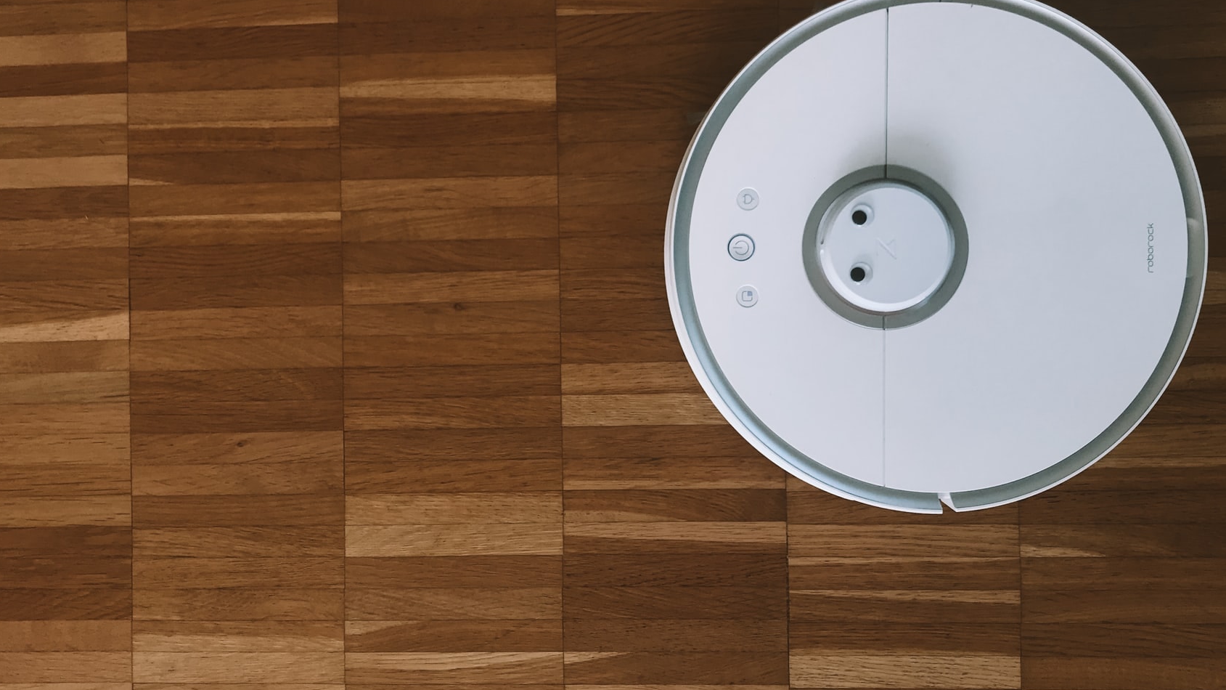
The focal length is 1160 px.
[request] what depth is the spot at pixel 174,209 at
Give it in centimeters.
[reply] It's about 95.6 cm away.
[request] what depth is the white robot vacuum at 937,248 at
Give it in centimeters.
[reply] It's about 74.0 cm away.
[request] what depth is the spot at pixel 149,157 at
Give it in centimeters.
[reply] It's about 95.6 cm away.
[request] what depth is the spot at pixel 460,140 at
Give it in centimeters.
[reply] It's about 94.1 cm away.
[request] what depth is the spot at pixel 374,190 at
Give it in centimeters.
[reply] It's about 94.6 cm away.
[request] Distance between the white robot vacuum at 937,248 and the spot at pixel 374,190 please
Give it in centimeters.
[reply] It comes to 45.0 cm.
